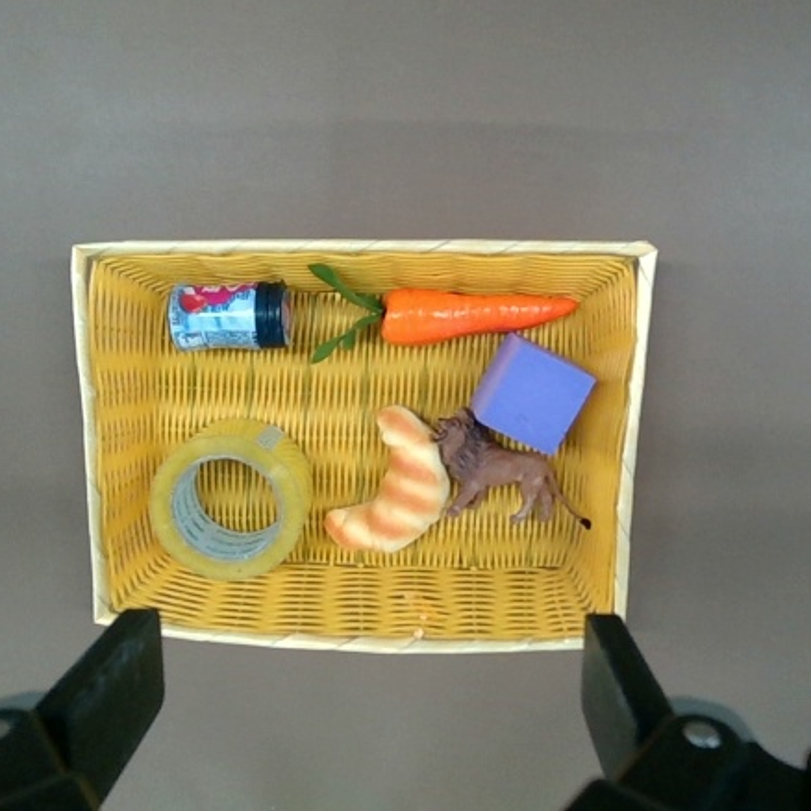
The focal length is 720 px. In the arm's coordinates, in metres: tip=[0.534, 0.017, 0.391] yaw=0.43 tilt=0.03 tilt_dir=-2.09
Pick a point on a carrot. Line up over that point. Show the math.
Carrot: pixel (411, 315)
Going straight down, the gripper lands at: (418, 380)
Gap right in the picture: about -0.004 m
Gap up in the picture: about 0.051 m
Picture right, in the arm's axes = (cos(yaw), sin(yaw)) = (cos(0.43), sin(0.43)) = (0.909, 0.417)
Picture up, in the arm's axes = (-sin(yaw), cos(yaw)) = (-0.417, 0.909)
Move = gap right * picture right + gap up * picture up = -0.004 * (0.909, 0.417) + 0.051 * (-0.417, 0.909) = (-0.025, 0.045) m
New position = tip + move = (0.534, 0.017) + (-0.025, 0.045) = (0.509, 0.062) m
Distance to move = sqrt((-0.025)^2 + 0.045^2) = 0.051 m
Lined up before moving (within 0.02 m)? 0.051 >= 0.02, so no
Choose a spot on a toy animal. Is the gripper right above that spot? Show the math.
Toy animal: pixel (478, 460)
Going straight down, the gripper lands at: (418, 380)
Gap right in the picture: about 0.043 m
Gap up in the picture: about -0.055 m
Picture right, in the arm's axes = (cos(yaw), sin(yaw)) = (cos(0.43), sin(0.43)) = (0.909, 0.417)
Picture up, in the arm's axes = (-sin(yaw), cos(yaw)) = (-0.417, 0.909)
Move = gap right * picture right + gap up * picture up = 0.043 * (0.909, 0.417) + (-0.055) * (-0.417, 0.909) = (0.062, -0.032) m
New position = tip + move = (0.534, 0.017) + (0.062, -0.032) = (0.596, -0.015) m
Distance to move = sqrt(0.062^2 + (-0.032)^2) = 0.070 m
Lined up (within 0.02 m)? 0.070 >= 0.02, so no
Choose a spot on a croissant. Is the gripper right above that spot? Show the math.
Croissant: pixel (387, 523)
Going straight down, the gripper lands at: (418, 380)
Gap right in the picture: about -0.023 m
Gap up in the picture: about -0.101 m
Picture right, in the arm's axes = (cos(yaw), sin(yaw)) = (cos(0.43), sin(0.43)) = (0.909, 0.417)
Picture up, in the arm's axes = (-sin(yaw), cos(yaw)) = (-0.417, 0.909)
Move = gap right * picture right + gap up * picture up = -0.023 * (0.909, 0.417) + (-0.101) * (-0.417, 0.909) = (0.021, -0.101) m
New position = tip + move = (0.534, 0.017) + (0.021, -0.101) = (0.555, -0.084) m
Distance to move = sqrt(0.021^2 + (-0.101)^2) = 0.103 m
Lined up (within 0.02 m)? 0.103 >= 0.02, so no
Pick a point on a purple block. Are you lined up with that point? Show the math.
Purple block: pixel (530, 395)
Going straight down, the gripper lands at: (418, 380)
Gap right in the picture: about 0.077 m
Gap up in the picture: about -0.002 m
Picture right, in the arm's axes = (cos(yaw), sin(yaw)) = (cos(0.43), sin(0.43)) = (0.909, 0.417)
Picture up, in the arm's axes = (-sin(yaw), cos(yaw)) = (-0.417, 0.909)
Move = gap right * picture right + gap up * picture up = 0.077 * (0.909, 0.417) + (-0.002) * (-0.417, 0.909) = (0.071, 0.030) m
New position = tip + move = (0.534, 0.017) + (0.071, 0.030) = (0.605, 0.047) m
Distance to move = sqrt(0.071^2 + 0.030^2) = 0.077 m
Lined up (within 0.02 m)? 0.077 >= 0.02, so no
